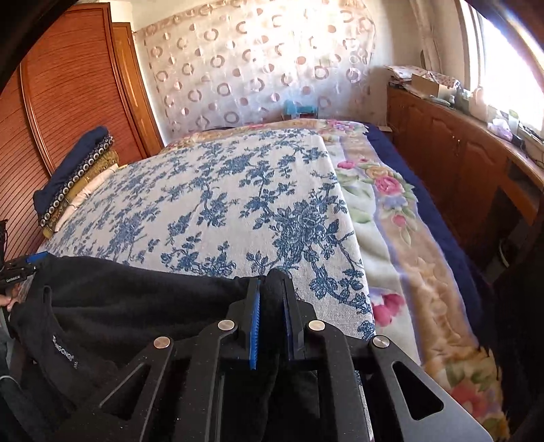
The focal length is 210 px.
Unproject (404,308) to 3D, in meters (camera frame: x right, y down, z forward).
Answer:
(0.252, 0.151, 0.329)

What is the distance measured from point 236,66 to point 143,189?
72.69 inches

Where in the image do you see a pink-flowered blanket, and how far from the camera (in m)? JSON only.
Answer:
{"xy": [391, 221], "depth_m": 0.505}

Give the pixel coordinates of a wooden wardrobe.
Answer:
(67, 85)

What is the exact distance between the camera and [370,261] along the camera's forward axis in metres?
0.426

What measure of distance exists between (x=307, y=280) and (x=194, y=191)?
6.74 inches

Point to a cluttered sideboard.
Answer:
(459, 153)

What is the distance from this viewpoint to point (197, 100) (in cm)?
170.7

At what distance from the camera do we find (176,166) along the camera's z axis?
30.3 centimetres

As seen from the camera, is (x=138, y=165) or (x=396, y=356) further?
(x=138, y=165)

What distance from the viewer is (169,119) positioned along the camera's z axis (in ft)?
6.043

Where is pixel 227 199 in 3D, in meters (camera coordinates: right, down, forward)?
(-0.046, -0.030, 0.209)

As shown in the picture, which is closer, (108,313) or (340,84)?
(108,313)

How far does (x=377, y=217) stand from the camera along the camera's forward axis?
20.56 inches

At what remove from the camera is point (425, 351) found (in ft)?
0.843

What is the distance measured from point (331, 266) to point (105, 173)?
52.7 cm

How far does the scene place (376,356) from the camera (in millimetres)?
58

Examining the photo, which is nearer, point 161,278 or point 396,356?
point 396,356

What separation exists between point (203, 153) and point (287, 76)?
173.1cm

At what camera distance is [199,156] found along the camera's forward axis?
1.030 ft

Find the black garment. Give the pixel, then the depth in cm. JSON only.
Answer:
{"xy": [135, 289], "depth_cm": 13.4}
